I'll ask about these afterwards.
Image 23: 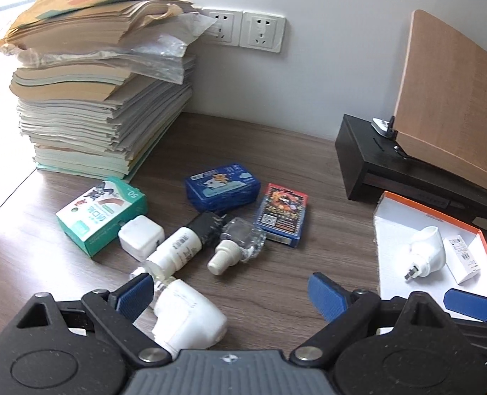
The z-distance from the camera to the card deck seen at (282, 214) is 339 millimetres.
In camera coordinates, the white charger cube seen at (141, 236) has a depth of 269 millimetres.
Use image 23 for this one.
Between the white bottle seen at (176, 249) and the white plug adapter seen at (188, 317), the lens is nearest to the white plug adapter.
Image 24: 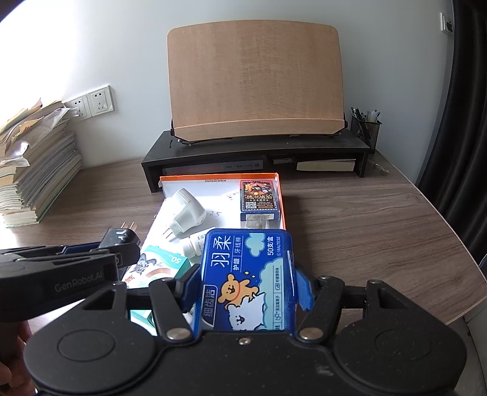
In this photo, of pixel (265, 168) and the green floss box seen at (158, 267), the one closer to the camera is the green floss box seen at (158, 267).
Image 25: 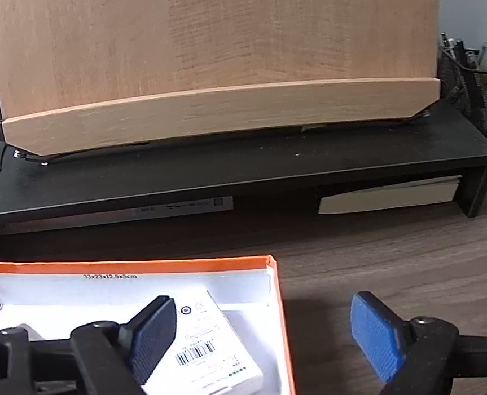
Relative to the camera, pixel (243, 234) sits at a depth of 369 millimetres.
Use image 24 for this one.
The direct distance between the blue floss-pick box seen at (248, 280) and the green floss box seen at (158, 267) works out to 198 millimetres.
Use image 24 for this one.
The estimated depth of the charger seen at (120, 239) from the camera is 174 millimetres.
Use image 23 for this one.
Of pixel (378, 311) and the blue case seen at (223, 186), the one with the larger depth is the blue case seen at (223, 186).
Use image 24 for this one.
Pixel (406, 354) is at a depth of 39 millimetres.
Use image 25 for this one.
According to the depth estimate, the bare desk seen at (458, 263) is 332 millimetres from the camera.
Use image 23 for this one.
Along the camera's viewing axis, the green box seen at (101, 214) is 280 millimetres out.
